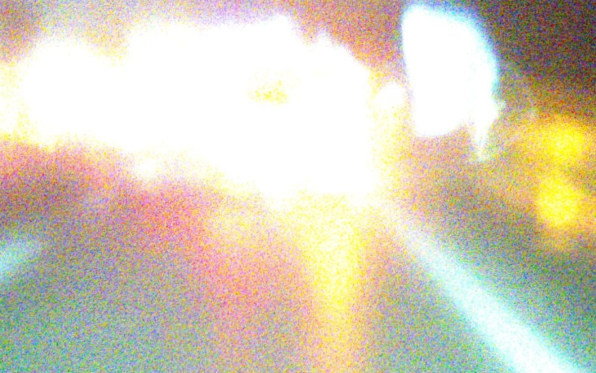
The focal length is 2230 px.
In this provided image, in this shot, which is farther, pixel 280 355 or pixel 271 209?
pixel 271 209

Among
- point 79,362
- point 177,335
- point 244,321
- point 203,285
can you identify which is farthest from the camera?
point 203,285

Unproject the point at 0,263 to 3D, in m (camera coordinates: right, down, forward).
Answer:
(-2.37, 0.61, 17.82)

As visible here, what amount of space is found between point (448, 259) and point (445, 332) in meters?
5.78

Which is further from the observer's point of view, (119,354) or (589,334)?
(589,334)

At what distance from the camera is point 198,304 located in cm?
1515

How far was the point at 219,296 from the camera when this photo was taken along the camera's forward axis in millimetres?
16302

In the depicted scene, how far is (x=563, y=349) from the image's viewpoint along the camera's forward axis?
13047mm

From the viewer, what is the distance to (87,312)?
14882 millimetres

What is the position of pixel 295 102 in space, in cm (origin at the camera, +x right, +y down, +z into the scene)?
(-3, -100, 2669)

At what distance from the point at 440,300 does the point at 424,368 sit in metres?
3.97

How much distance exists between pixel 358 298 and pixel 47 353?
409cm

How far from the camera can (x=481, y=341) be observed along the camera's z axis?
13.7m

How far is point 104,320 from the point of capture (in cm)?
1478

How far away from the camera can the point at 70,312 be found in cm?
1474

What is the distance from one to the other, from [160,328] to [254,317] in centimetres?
61

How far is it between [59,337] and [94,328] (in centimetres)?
52

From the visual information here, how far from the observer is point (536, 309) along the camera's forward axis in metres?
15.4

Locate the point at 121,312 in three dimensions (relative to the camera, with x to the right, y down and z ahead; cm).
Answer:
(-120, 85, 1522)

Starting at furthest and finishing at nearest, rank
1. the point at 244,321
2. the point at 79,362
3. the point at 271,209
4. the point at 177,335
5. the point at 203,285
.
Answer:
1. the point at 271,209
2. the point at 203,285
3. the point at 244,321
4. the point at 177,335
5. the point at 79,362

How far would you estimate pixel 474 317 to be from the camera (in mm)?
14993

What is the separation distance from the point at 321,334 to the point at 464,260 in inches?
248

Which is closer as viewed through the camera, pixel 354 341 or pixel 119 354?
pixel 119 354
